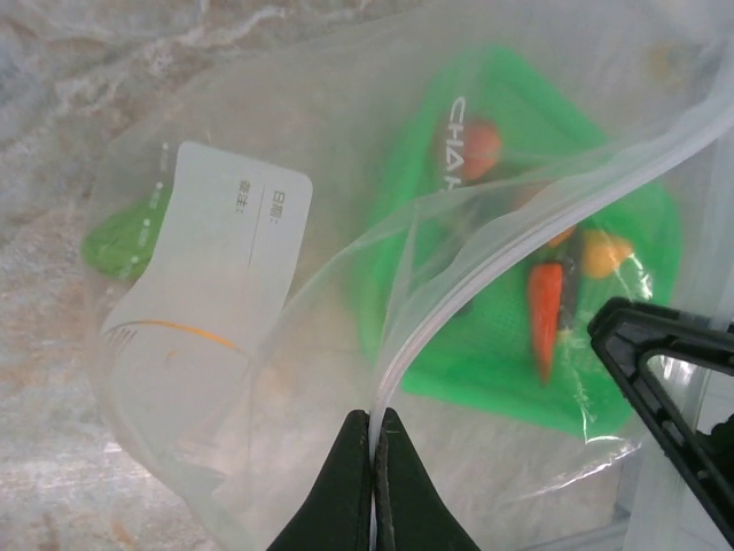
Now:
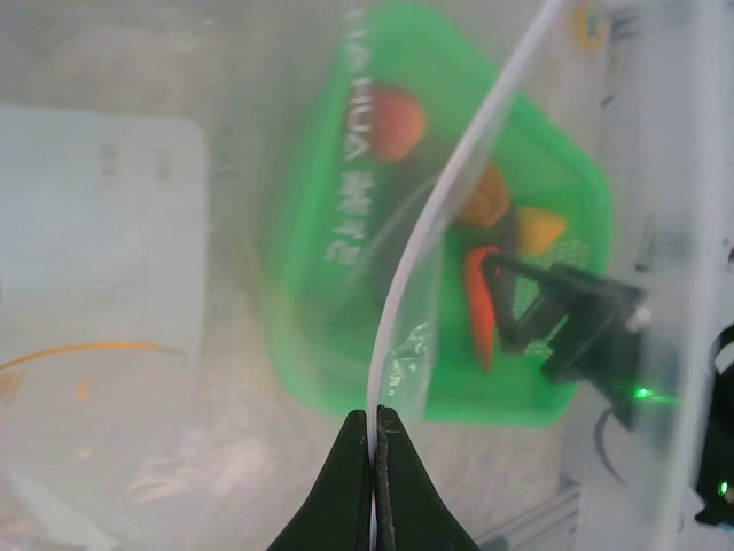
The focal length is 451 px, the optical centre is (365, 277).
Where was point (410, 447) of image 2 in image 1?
on the gripper
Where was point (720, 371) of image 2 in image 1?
out of view
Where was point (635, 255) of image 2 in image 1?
[710, 288]
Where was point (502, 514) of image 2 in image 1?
[552, 532]
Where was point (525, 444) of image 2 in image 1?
[580, 465]
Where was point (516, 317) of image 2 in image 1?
moved
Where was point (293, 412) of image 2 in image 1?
[363, 395]
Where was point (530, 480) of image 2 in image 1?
[583, 503]
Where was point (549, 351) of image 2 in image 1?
moved
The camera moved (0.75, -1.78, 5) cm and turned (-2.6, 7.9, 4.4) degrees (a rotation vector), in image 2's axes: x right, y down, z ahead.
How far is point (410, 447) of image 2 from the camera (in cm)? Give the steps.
In image 1: it moves with the camera, so can't triangulate
Estimated depth ≈ 7.5 cm
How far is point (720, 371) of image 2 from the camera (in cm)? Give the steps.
In image 1: out of view, so can't triangulate
Estimated depth ≈ 24.9 cm
